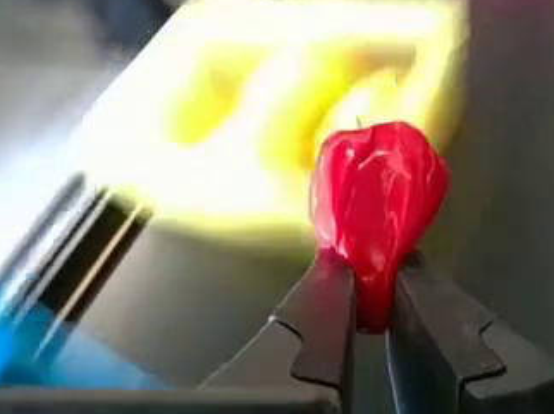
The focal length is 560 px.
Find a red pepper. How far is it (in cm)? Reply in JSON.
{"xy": [381, 174], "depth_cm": 9.8}
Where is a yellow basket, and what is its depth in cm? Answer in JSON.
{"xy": [274, 66], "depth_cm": 32.4}
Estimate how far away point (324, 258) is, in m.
0.10
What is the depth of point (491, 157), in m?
0.29
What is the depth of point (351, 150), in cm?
9.9
